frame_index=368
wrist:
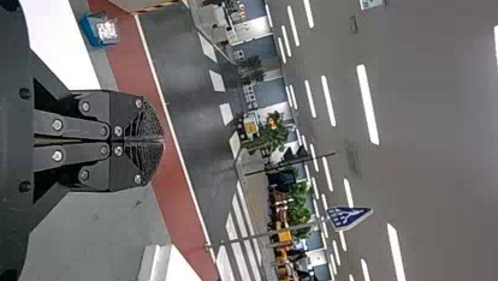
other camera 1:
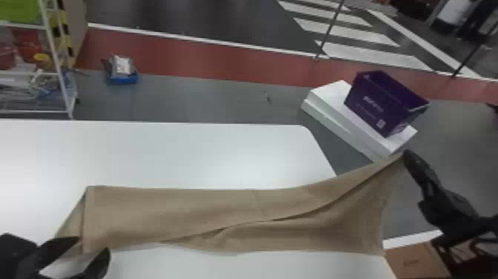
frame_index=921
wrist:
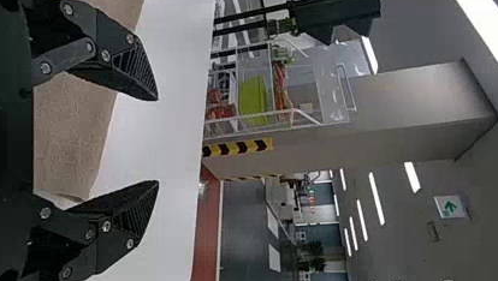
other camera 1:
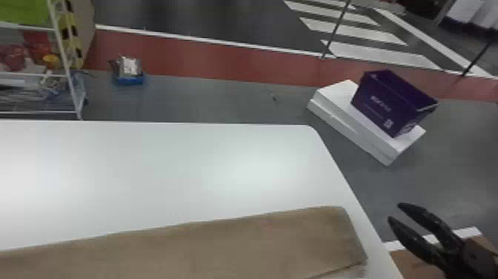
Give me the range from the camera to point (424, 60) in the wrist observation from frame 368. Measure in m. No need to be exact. Roughly 2.5 metres.
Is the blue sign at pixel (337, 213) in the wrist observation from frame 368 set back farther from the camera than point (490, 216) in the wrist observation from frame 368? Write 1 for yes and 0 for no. 1
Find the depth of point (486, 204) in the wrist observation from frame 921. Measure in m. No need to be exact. That's 2.4 metres.
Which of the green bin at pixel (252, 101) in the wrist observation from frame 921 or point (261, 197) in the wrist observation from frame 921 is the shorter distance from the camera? Should be the green bin at pixel (252, 101) in the wrist observation from frame 921.
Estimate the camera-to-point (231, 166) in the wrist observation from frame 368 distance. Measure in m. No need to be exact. Close to 6.4 metres.
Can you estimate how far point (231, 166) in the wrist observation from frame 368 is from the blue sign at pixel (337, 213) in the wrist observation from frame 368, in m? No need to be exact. Roughly 3.6 metres in a straight line.
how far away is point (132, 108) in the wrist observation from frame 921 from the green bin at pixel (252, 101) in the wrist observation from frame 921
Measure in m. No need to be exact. About 1.5 metres apart.
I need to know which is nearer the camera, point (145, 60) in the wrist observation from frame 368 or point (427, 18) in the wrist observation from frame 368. It's point (427, 18) in the wrist observation from frame 368.
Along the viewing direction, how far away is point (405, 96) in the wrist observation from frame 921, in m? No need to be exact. Somewhere near 2.4 metres.
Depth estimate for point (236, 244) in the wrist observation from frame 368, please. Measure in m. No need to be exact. Roughly 4.8 metres.
